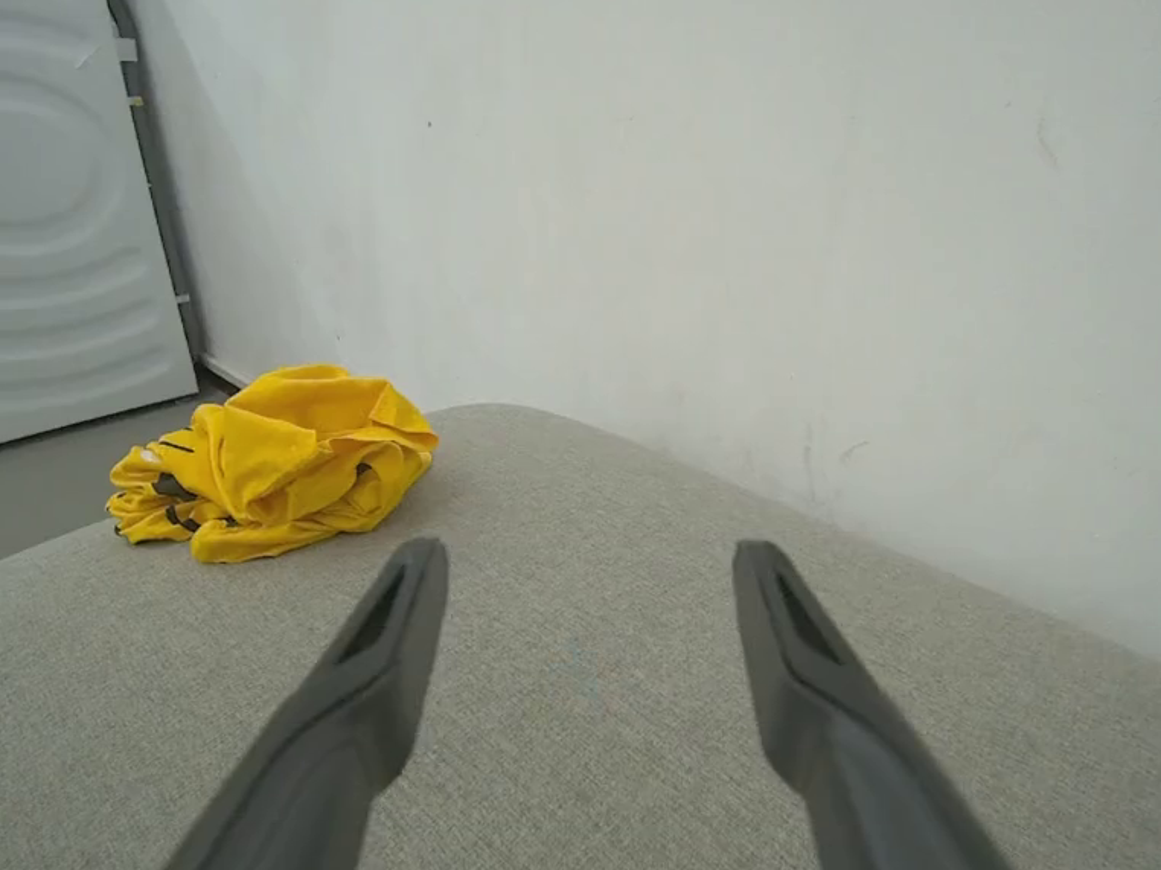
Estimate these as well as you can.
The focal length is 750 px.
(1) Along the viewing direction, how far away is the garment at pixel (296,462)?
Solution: That's 39 centimeters.
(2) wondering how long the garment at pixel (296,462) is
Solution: About 20 centimeters.
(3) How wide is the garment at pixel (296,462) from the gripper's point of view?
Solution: About 9 centimeters.
